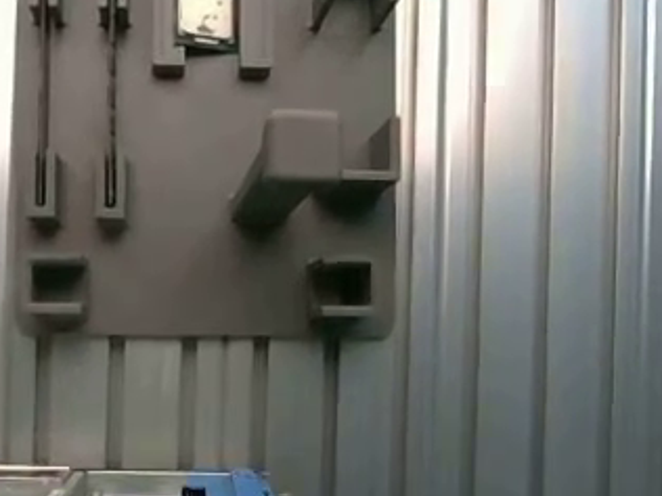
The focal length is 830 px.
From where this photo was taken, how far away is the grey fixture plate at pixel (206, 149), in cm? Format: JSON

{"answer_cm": 45.9}

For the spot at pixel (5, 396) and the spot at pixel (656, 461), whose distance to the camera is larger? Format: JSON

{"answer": "spot at pixel (656, 461)"}

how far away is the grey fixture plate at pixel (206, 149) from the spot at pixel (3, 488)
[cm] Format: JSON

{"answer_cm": 21.1}

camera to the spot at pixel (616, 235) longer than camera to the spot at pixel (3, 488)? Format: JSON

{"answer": true}

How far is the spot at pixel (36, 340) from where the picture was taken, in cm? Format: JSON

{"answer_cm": 43.4}

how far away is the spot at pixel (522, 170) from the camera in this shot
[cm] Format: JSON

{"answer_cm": 50.3}

